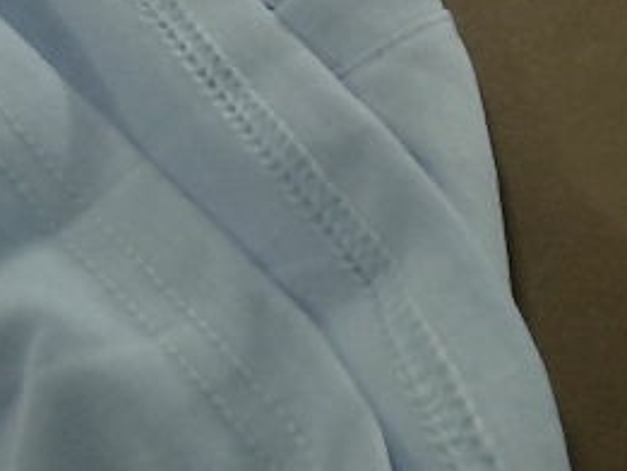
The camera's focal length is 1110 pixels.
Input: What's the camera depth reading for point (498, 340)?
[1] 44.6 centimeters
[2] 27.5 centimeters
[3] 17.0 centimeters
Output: [3]
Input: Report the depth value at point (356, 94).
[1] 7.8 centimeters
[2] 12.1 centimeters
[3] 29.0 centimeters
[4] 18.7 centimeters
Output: [4]
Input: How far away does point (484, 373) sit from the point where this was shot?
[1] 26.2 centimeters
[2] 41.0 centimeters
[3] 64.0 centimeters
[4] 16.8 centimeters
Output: [4]
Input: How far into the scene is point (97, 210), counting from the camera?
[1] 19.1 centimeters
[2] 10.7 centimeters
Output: [1]
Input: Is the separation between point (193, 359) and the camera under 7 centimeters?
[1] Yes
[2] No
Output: [2]
